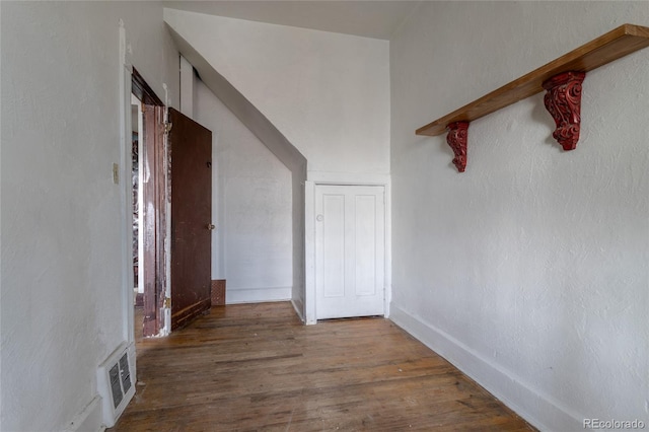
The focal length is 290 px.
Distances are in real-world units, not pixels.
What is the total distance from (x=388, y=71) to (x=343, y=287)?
2405 millimetres

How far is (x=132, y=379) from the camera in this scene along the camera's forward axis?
181cm

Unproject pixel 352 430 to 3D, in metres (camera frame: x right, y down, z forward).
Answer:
(0.15, 1.12, 1.51)

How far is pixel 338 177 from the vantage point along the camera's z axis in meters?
3.03

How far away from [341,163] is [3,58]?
2.42 meters

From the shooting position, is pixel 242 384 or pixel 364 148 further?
pixel 364 148

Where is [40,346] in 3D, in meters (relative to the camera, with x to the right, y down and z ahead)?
(-1.11, 0.51, 1.13)

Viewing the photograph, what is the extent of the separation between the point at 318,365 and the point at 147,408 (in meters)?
1.10

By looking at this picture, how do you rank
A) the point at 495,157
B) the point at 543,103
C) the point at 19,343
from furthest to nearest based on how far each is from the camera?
the point at 495,157 → the point at 543,103 → the point at 19,343

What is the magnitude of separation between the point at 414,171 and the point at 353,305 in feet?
5.00

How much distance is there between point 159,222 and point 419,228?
2.37m

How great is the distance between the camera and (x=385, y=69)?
125 inches

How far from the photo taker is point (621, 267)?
1.19m

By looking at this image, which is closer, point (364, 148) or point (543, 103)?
point (543, 103)

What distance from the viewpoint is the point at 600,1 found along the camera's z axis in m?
1.24

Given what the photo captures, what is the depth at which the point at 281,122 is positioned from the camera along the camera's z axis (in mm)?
2904

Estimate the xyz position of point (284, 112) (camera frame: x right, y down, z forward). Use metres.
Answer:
(-0.40, -1.05, 2.92)

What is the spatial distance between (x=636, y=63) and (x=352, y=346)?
2.38 m

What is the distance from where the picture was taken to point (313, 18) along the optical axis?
2816mm

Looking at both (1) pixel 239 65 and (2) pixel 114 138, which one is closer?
(2) pixel 114 138

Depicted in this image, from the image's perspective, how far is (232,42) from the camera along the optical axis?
9.34 ft

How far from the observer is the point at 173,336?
2.68 m

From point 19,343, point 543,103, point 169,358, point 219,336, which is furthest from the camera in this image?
point 219,336
